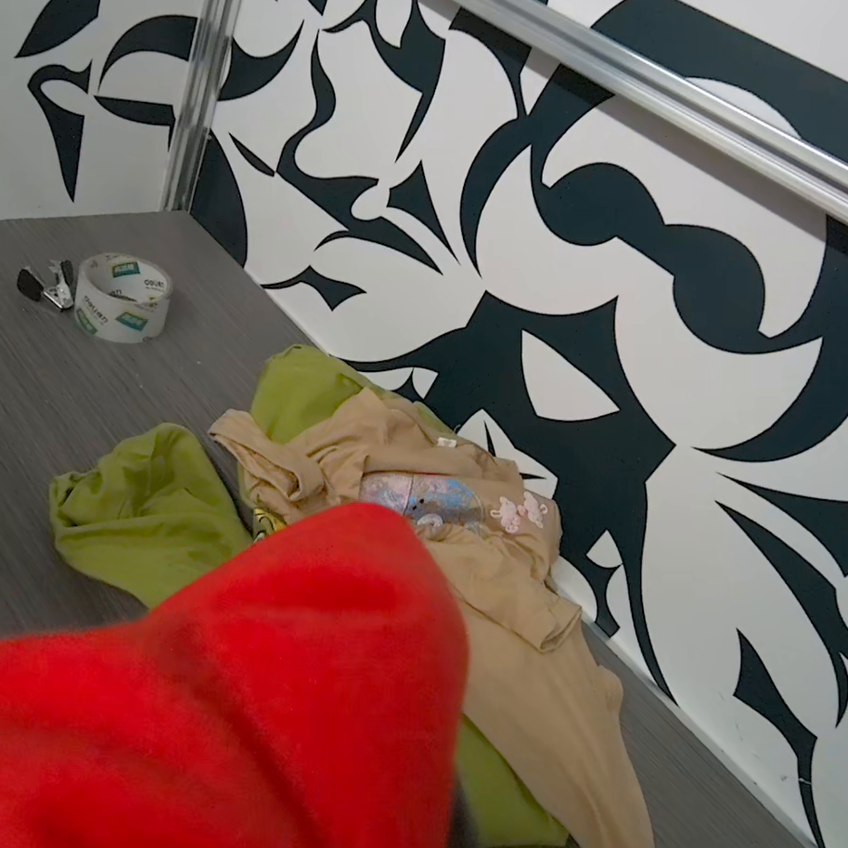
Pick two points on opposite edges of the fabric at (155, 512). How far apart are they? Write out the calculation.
Actual size: about 12.7 cm
Opposite edges: (68, 562), (219, 477)
Size in the image = sqrt((219 - 68)^2 + (562 - 477)^2) = 173 px
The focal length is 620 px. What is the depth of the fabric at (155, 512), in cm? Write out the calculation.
Distance from the camera = focal length * actual size / size in the image = 620 * 12.7 / 173 = 45.5 cm
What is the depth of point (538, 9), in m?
0.54
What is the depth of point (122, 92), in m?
0.79
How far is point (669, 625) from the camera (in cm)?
59.6
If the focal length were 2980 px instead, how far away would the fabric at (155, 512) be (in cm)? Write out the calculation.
Distance from the camera = focal length * actual size / size in the image = 2980 * 12.7 / 173 = 218.8 cm
